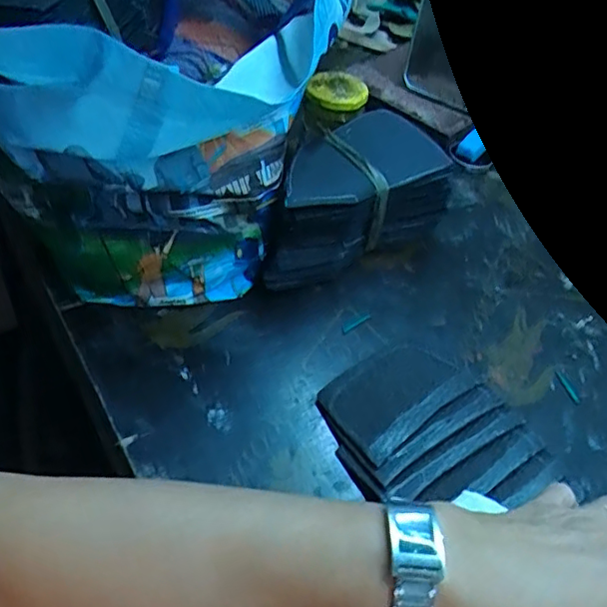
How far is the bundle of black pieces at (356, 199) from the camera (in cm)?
51.3
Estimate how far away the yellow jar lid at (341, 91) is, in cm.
52.9
